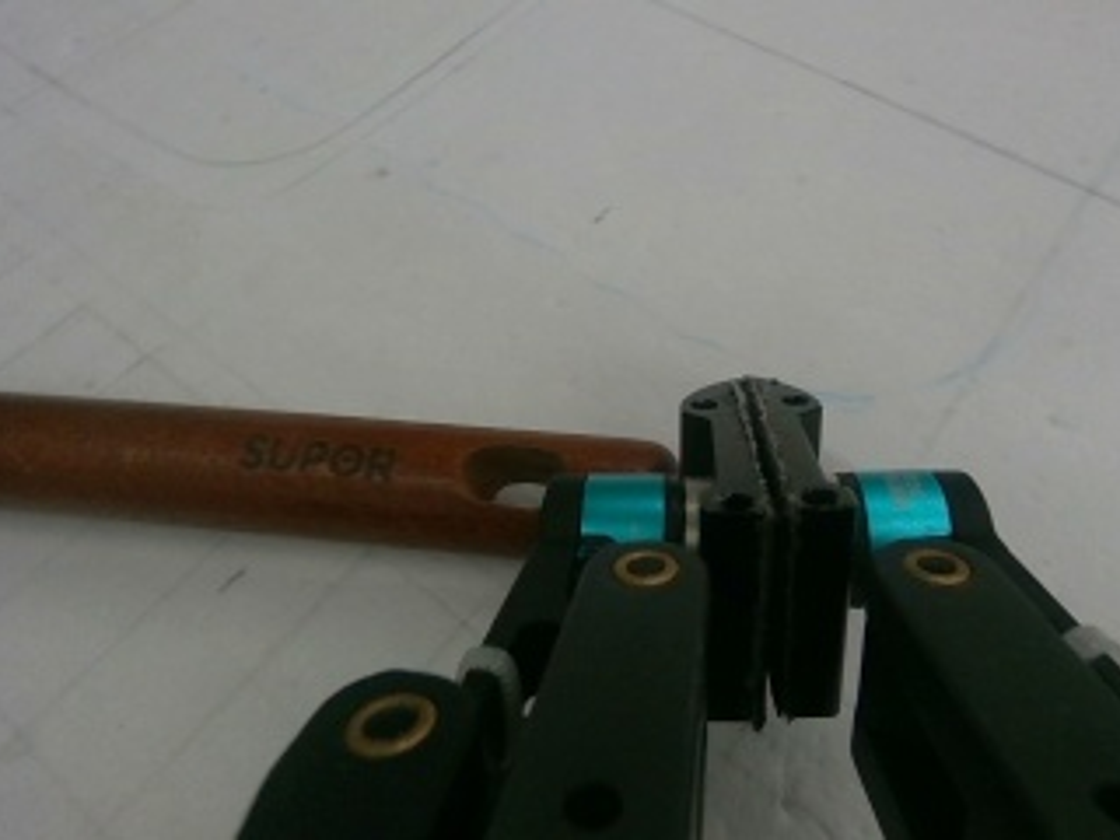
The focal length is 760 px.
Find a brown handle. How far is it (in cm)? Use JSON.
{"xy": [260, 470], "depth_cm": 10.8}
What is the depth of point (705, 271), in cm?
13.9
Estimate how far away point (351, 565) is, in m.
0.113
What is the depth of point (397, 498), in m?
0.108
